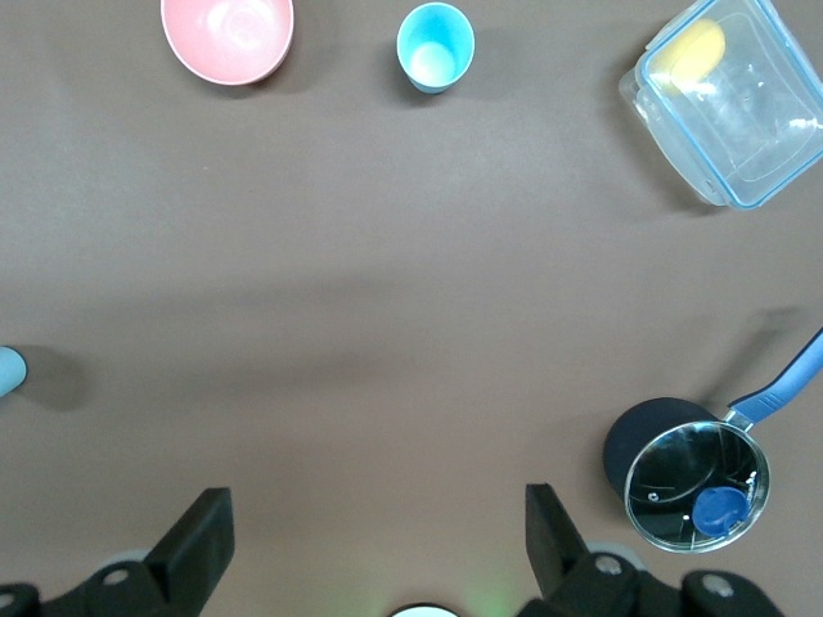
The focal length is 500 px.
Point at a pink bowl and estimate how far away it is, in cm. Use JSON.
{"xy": [229, 41], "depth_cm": 54.3}
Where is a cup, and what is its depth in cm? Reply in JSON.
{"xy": [435, 37], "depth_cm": 53.8}
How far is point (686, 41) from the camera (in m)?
0.502
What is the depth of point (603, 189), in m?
0.588
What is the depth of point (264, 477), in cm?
66.7
